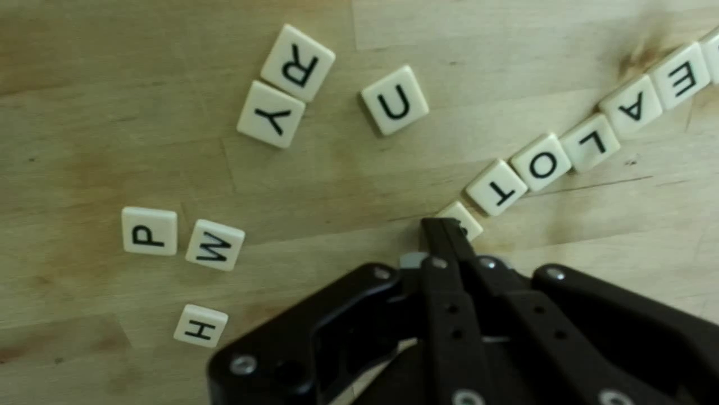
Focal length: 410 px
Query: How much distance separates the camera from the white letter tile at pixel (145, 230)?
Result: 0.156 m
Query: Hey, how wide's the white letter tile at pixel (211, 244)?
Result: 0.019 m
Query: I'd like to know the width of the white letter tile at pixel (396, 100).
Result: 0.019 m
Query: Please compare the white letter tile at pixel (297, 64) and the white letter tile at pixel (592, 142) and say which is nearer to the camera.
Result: The white letter tile at pixel (297, 64)
